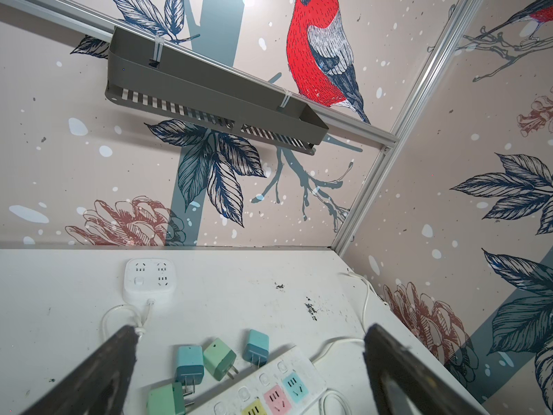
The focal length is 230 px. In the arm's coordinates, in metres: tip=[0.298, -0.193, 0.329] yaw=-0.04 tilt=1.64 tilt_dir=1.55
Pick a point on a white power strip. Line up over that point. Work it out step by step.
White power strip: at (263, 388)
Going straight down, the gripper lands: below the picture
Error right in the picture ≈ 0.121 m
Error up in the picture ≈ 0.163 m
Picture right, in the arm's axes = (cos(yaw), sin(yaw)) = (cos(-0.04), sin(-0.04)) = (0.999, -0.040)
Picture up, in the arm's axes = (-sin(yaw), cos(yaw)) = (0.040, 0.999)
Move = error right × picture right + error up × picture up = 0.121 × (0.999, -0.040) + 0.163 × (0.040, 0.999) = (0.127, 0.158) m
Goal = tip + move = (0.298, -0.193) + (0.127, 0.158) = (0.425, -0.035) m
Length of the move = √(0.127² + 0.158²) = 0.203 m
Lined up before the move (within 0.02 m)? 0.203 ≥ 0.02, so no
